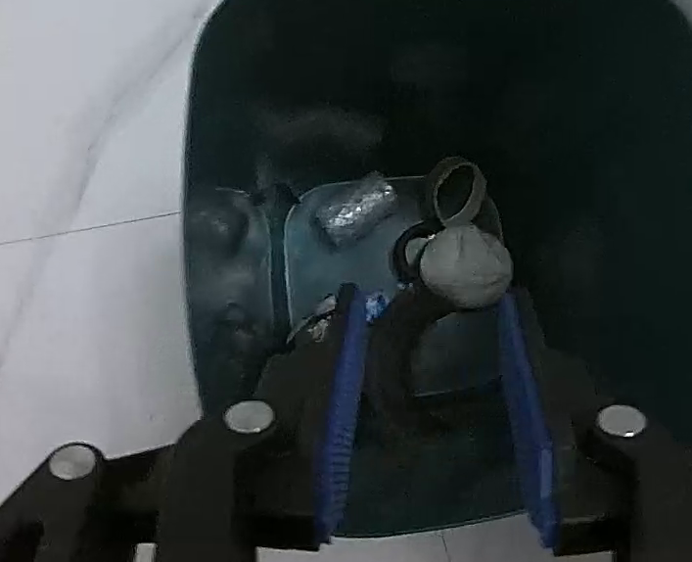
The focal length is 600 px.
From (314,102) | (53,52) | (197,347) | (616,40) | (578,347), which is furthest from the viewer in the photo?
(53,52)

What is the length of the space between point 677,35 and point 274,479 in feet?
0.822

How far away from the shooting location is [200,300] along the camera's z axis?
0.687ft

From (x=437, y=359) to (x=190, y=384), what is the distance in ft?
0.648

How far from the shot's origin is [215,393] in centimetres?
20.2

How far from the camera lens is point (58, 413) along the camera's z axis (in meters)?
0.465

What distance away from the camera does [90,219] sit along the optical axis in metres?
0.482

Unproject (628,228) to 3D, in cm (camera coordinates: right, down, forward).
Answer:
(15.8, -2.5, 31.2)

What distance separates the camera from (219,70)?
22.4cm

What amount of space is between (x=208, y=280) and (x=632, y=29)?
221 mm

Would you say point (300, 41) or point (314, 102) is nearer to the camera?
point (300, 41)

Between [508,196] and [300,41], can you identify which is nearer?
[300,41]

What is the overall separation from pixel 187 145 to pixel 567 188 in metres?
0.265

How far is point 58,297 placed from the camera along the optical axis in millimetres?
475

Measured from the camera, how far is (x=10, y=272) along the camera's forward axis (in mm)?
474

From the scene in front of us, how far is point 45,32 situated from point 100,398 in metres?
0.339

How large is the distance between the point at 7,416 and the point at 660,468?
52.8cm

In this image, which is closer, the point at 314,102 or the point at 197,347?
the point at 197,347

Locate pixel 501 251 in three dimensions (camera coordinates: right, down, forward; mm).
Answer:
(119, -22, 454)

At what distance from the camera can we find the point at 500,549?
469 millimetres

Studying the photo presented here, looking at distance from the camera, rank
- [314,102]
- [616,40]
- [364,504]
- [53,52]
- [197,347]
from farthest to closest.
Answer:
[53,52]
[314,102]
[616,40]
[364,504]
[197,347]

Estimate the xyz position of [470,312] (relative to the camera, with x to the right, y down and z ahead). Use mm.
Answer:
(98, 27, 475)

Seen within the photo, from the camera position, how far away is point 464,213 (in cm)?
46.4
